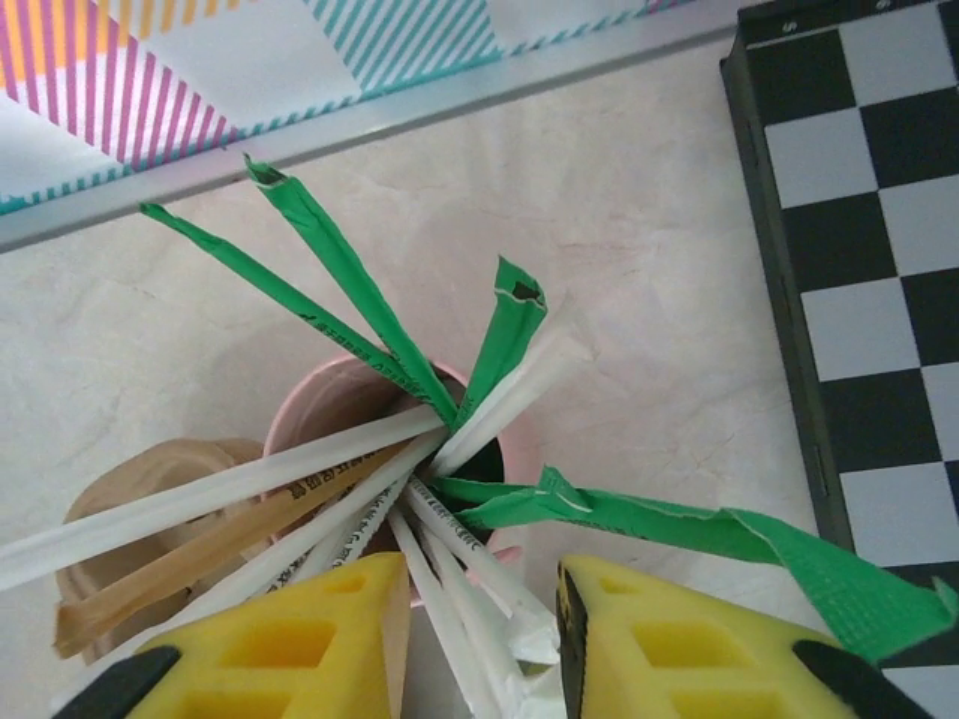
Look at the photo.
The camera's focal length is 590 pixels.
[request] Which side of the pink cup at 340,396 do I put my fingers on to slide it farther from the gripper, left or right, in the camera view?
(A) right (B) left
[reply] A
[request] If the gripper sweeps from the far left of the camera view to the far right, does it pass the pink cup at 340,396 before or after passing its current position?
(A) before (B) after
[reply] A
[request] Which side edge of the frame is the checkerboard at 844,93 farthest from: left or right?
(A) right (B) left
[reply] B
